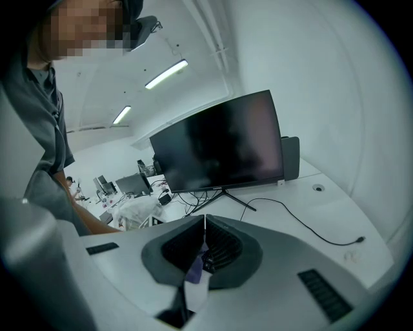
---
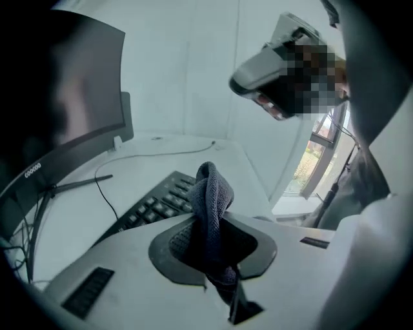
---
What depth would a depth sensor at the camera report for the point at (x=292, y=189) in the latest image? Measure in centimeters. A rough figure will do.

120

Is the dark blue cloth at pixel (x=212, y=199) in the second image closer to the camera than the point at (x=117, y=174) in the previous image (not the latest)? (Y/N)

Y

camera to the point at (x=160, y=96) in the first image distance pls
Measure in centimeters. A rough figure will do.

275

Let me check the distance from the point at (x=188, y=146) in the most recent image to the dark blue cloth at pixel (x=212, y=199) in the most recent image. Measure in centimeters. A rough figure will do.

37

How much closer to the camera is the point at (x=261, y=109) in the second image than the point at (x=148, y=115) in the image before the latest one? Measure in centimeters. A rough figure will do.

263

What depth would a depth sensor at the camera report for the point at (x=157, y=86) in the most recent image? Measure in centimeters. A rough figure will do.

50

